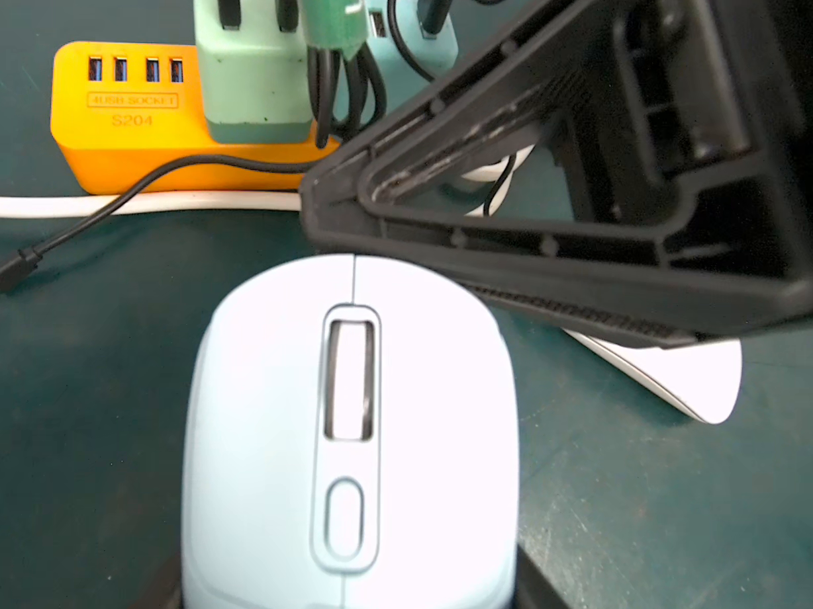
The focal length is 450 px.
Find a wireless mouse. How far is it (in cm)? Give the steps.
Location: (351, 469)
Edges: (183, 485), (518, 485)
Size in pixels = 518 - 183 = 335 px
Physical size ~ 5.5 cm
Distance = focal length * physical size / size in pixels = 450 * 5.5 / 335 = 7.4 cm
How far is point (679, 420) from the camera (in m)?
0.212
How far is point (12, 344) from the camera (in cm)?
16.6
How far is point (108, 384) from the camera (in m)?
0.168
